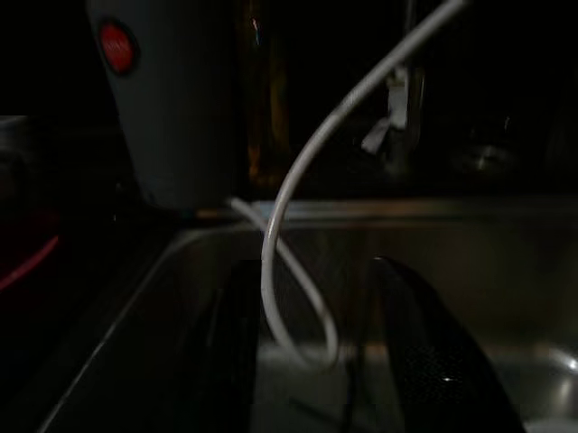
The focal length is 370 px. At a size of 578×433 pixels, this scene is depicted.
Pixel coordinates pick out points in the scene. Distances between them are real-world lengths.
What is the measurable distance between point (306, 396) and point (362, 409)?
0.062 metres

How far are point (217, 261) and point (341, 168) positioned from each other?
0.183 metres

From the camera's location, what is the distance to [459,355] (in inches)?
2.78

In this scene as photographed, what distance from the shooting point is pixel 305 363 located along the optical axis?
290 millimetres

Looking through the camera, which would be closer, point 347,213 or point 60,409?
point 60,409

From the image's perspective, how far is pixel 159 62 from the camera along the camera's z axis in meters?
0.308

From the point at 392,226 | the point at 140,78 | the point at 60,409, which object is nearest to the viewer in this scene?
the point at 60,409

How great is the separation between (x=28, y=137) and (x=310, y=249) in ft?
1.295

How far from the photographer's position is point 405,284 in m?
0.088

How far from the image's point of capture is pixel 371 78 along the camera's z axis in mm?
285

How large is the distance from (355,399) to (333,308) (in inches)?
3.93

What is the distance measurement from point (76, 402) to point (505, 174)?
1.457ft

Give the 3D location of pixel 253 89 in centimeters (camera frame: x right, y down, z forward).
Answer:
(-3.7, -12.6, 37.5)

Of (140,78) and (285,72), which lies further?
(285,72)

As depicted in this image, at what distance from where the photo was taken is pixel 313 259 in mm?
385

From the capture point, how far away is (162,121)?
33.4cm

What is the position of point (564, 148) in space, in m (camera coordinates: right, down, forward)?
(0.309, -0.070, 0.404)

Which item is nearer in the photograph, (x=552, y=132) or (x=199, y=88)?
(x=199, y=88)

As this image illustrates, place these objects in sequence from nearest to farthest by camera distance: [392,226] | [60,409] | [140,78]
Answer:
[60,409]
[140,78]
[392,226]

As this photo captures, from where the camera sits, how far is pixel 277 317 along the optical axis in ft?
0.911

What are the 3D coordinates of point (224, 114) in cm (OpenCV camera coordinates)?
(-6.5, -9.7, 36.1)

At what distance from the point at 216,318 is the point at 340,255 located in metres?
0.315

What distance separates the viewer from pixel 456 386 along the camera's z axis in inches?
2.56
